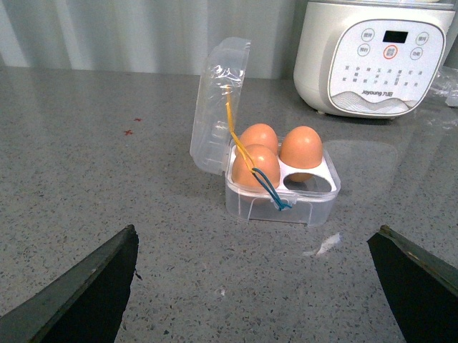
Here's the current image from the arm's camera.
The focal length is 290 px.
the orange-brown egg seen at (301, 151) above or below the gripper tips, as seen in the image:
above
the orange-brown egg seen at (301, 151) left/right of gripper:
right
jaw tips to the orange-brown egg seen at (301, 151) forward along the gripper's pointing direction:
6.4 inches
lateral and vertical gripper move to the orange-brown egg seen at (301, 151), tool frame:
2.3 inches to the right, then 1.7 inches down
